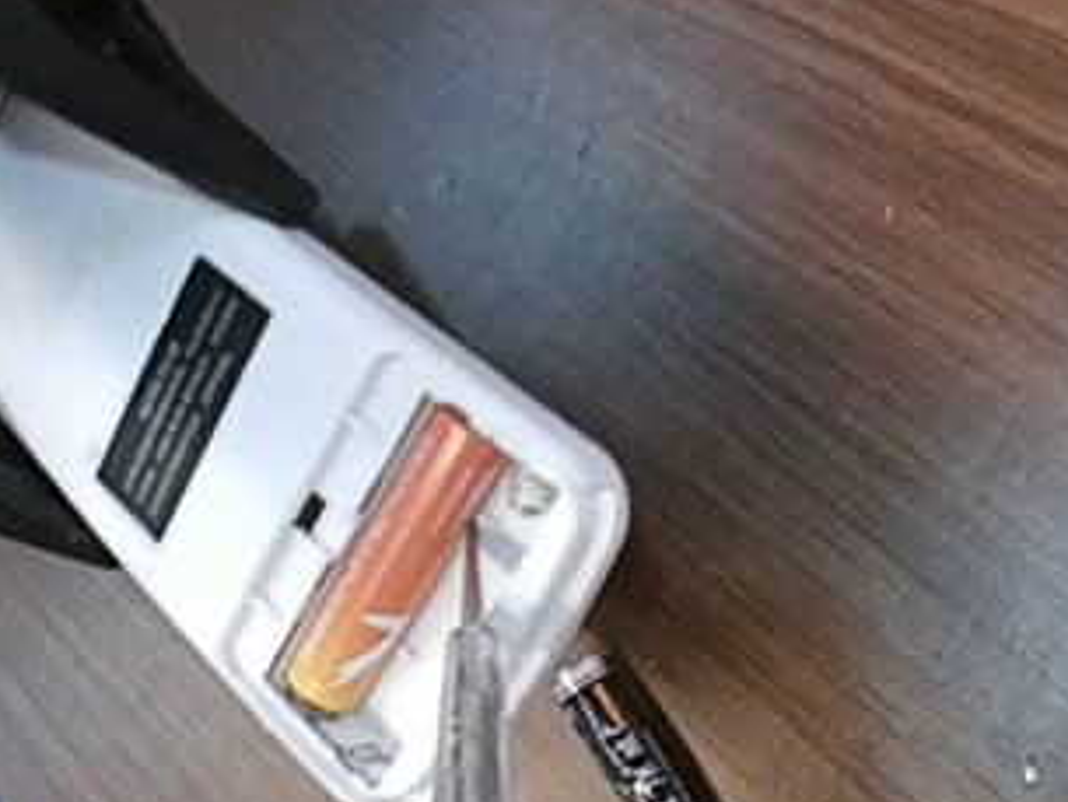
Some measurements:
How much is the width of the orange battery at column 442, row 474 in cm?
1.1 cm.
how far is it the dark battery at column 614, row 716 to the orange battery at column 442, row 474
a. 10.9 cm
b. 7.2 cm
b.
